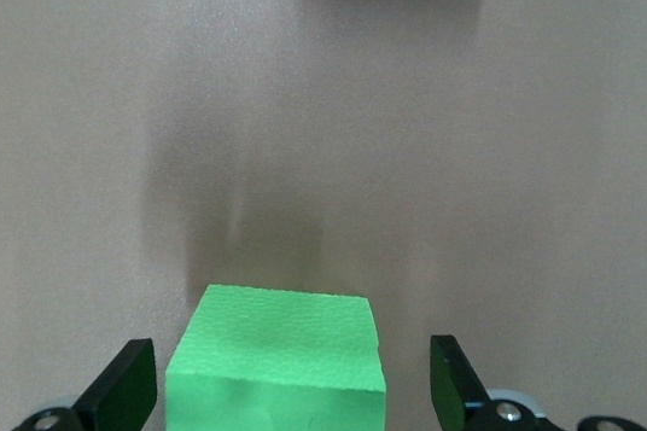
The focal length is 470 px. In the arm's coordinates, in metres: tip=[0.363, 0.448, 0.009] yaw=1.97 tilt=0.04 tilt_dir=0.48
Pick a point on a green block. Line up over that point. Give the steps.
Green block: pixel (274, 374)
Where the gripper would land: (293, 344)
Gap right in the picture: about -0.002 m
Gap up in the picture: about 0.017 m (measured parallel to the ground, though from here the point appears below the landing spot)
Picture right, in the arm's axes = (cos(yaw), sin(yaw)) = (cos(1.97), sin(1.97)) = (-0.389, 0.921)
Picture up, in the arm's axes = (-sin(yaw), cos(yaw)) = (-0.921, -0.389)
Move = gap right * picture right + gap up * picture up = -0.002 * (-0.389, 0.921) + 0.017 * (-0.921, -0.389) = (-0.015, -0.008) m
New position = tip + move = (0.363, 0.448) + (-0.015, -0.008) = (0.348, 0.440) m
Length of the move = sqrt((-0.015)^2 + (-0.008)^2) = 0.017 m
Lined up before the move (within 0.02 m)? 0.017 < 0.02, so yes
